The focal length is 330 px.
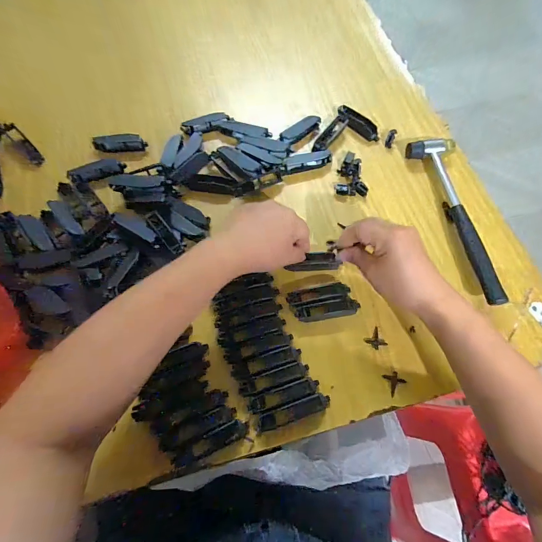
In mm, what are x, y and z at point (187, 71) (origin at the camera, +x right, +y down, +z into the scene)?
(-140, -333, 549)

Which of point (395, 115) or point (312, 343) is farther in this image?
point (395, 115)

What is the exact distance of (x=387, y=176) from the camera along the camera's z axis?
463 millimetres

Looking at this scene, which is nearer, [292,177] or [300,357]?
[300,357]

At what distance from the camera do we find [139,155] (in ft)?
1.524

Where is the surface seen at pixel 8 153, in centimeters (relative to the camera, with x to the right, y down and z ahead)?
(-37.2, -16.7, 46.7)

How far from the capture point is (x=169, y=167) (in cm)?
43.3

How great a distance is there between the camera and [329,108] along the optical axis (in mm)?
511

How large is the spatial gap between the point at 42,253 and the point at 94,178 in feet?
0.397

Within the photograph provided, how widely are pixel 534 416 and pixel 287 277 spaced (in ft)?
0.832

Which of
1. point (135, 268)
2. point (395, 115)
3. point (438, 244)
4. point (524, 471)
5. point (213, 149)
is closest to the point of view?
point (524, 471)

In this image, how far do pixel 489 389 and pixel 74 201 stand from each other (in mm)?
502

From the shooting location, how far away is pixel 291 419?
0.337m

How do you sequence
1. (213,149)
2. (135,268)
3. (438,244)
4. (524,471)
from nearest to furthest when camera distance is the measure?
(524,471), (135,268), (438,244), (213,149)

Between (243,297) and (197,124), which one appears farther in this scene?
(197,124)

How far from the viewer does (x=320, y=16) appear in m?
0.594

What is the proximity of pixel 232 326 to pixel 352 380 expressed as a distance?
142 mm

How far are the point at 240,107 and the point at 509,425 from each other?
507 millimetres

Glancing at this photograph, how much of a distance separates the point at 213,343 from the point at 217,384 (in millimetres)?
43

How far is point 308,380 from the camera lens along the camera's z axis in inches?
13.76

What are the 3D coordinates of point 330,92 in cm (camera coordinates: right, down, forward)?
(9.4, -28.4, 52.4)

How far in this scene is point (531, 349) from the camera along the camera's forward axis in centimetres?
36.7

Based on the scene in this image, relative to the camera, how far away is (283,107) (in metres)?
0.506
